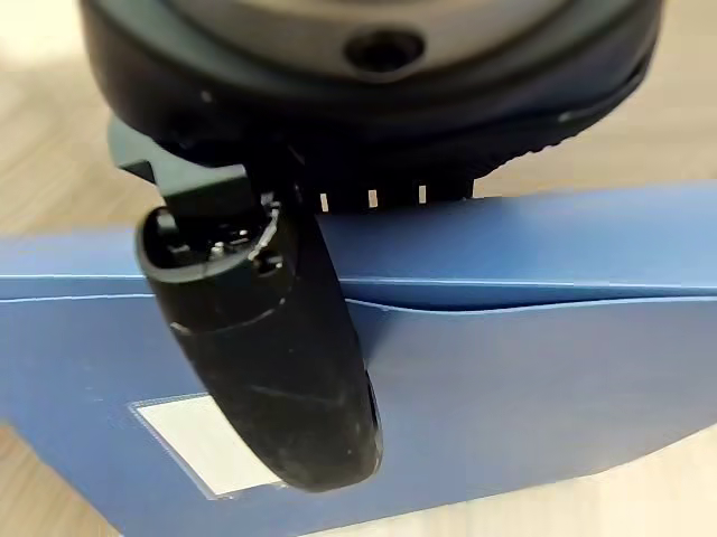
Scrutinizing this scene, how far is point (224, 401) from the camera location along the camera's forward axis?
0.212 feet

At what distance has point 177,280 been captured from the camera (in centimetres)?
5.1

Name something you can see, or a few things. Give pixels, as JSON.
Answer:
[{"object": "white label", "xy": [206, 448]}]

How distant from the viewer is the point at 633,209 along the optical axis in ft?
0.230

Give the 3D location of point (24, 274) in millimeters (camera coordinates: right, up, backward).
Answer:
(-77, 1, -77)

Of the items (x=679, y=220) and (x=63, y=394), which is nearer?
(x=679, y=220)

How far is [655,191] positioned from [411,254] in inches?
2.10

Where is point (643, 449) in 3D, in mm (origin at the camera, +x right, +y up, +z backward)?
(104, -62, -121)

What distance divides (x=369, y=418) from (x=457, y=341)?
2.9cm

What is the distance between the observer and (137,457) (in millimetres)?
116

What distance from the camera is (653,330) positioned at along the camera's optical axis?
85 mm

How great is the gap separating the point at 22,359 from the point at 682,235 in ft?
0.517

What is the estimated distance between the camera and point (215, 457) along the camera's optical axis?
12.5 cm

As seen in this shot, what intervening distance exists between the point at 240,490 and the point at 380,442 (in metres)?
0.096

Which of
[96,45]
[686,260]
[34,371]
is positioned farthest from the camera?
[34,371]

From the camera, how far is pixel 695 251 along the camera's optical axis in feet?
0.216

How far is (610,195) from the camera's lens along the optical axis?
0.236ft

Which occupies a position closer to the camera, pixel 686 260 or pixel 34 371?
pixel 686 260
